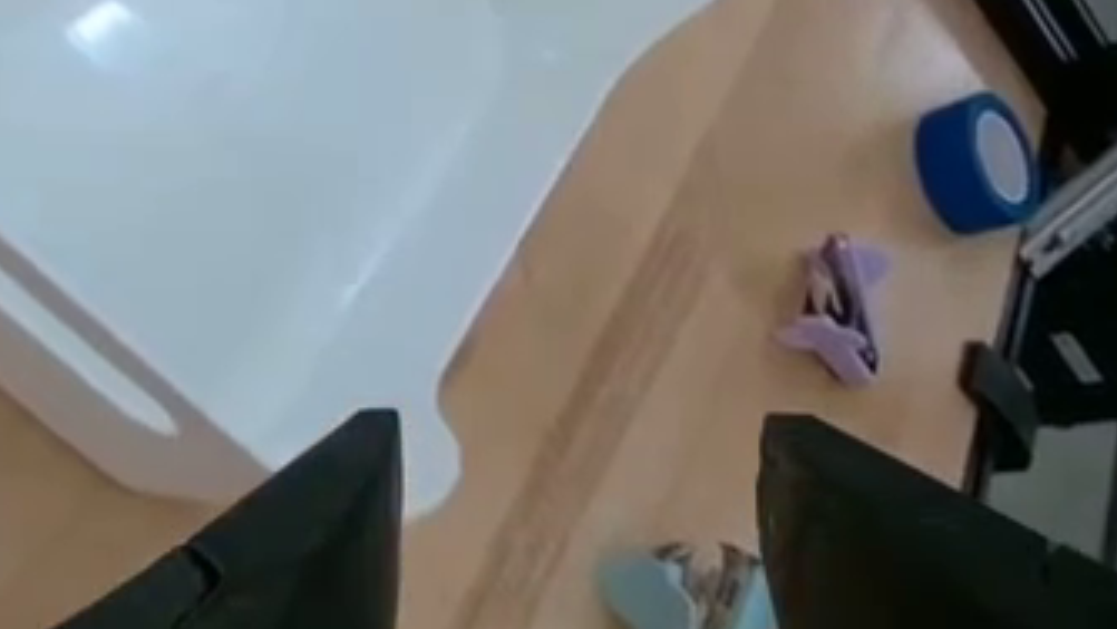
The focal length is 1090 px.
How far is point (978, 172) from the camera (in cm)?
46.4
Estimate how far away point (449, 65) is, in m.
0.313
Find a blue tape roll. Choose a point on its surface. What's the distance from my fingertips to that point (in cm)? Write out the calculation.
Where the fingertips would meet: pixel (574, 445), depth ~ 11.0 cm
Blue tape roll: pixel (974, 142), depth ~ 46.7 cm
Ahead = object depth - fingertip depth = 46.7 - 11.0 = 35.7 cm
Right of the fingertips ~ 20.7 cm
Down from the fingertips ~ -6.8 cm
Distance = sqrt(ahead**2 + right**2 + down**2) = sqrt(35.7**2 + 20.7**2 + (-6.8)**2) = 41.8 cm
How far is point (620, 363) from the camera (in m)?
0.332
